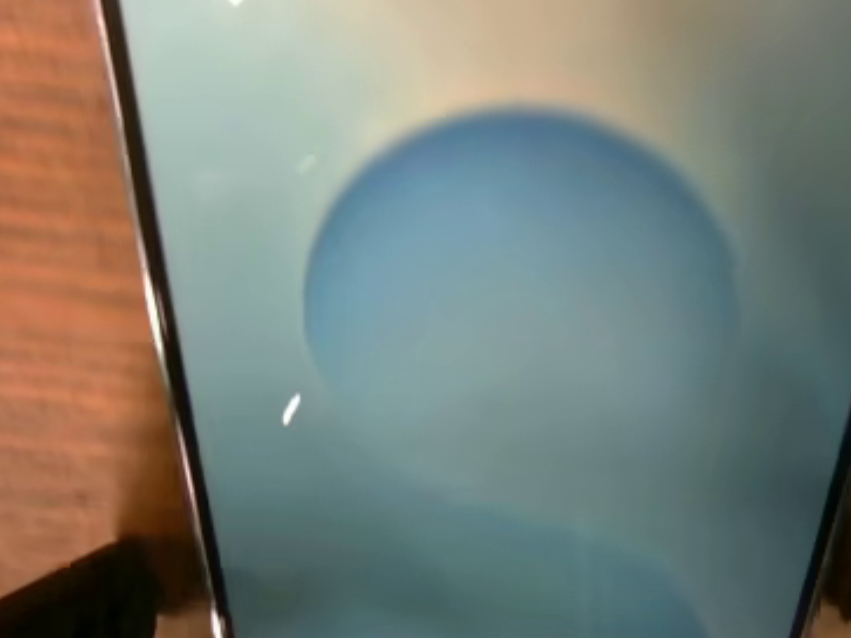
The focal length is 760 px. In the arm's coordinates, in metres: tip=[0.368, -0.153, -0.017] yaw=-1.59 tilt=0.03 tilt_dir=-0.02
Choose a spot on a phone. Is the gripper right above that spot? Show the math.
Phone: at (533, 127)
Spot straight below the gripper: (515, 585)
Gap right in the image ≈ 0.001 m
Gap up in the image ≈ 0.057 m
Image right, in the arm's axes = (cos(yaw), sin(yaw)) = (cos(-1.59), sin(-1.59)) = (-0.019, -1.000)
Image up, in the arm's axes = (-sin(yaw), cos(yaw)) = (1.000, -0.019)
Move = gap right · image right + gap up · image up = 0.001 · (-0.019, -1.000) + 0.057 · (1.000, -0.019) = (0.057, -0.002) m
New position = tip + move = (0.368, -0.153) + (0.057, -0.002) = (0.425, -0.155) m
Length of the move = √(0.057² + (-0.002)²) = 0.057 m
Lined up (within 0.02 m)? 0.057 ≥ 0.02, so no
